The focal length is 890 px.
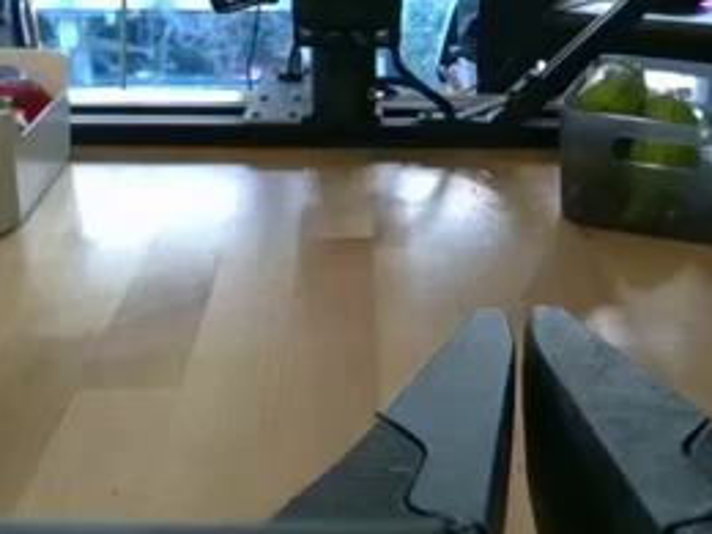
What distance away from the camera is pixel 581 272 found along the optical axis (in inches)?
21.59

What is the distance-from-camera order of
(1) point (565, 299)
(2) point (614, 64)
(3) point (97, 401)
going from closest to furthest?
1. (3) point (97, 401)
2. (1) point (565, 299)
3. (2) point (614, 64)

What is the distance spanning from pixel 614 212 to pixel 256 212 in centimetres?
25.2

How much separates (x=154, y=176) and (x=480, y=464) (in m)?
0.67

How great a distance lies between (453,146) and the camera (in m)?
0.77

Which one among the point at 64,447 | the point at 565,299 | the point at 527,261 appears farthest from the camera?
the point at 527,261

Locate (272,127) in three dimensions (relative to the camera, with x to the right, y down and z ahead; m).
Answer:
(-0.071, -0.122, 0.771)

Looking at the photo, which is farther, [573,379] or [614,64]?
[614,64]

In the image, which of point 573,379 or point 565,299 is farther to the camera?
point 565,299

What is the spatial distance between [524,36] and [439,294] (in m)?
0.66

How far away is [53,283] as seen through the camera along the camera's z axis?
542mm

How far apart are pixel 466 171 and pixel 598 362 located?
0.64 m

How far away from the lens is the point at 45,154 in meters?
0.66

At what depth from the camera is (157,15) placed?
134.74 inches

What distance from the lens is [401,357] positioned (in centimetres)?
46.2

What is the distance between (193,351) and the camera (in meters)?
0.47

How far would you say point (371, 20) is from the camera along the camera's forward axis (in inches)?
27.87

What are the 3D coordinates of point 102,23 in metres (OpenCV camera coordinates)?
(-0.972, -0.945, 3.450)

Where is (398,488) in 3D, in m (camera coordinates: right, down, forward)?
(0.003, 0.015, 0.062)

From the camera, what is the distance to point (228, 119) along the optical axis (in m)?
0.79

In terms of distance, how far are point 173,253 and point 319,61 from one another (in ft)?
0.80

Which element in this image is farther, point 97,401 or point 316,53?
point 316,53

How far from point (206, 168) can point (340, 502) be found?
2.217 feet
